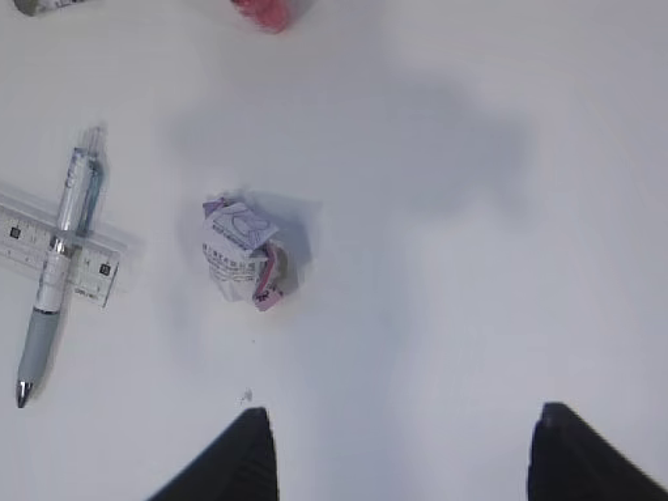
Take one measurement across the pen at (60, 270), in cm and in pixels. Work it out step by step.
Real size ~ 14.5 cm
Edges: (28, 397), (97, 127)
Size in the image = sqrt((97 - 28)**2 + (397 - 127)**2) = 279 px
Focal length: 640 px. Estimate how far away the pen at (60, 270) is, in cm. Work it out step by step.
Distance = focal length * real size / size in the image = 640 * 14.5 / 279 = 33.3 cm
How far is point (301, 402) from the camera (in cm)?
32.9
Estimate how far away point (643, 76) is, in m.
0.291
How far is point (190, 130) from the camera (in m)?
0.319
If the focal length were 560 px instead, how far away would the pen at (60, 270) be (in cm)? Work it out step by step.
Distance = focal length * real size / size in the image = 560 * 14.5 / 279 = 29.1 cm
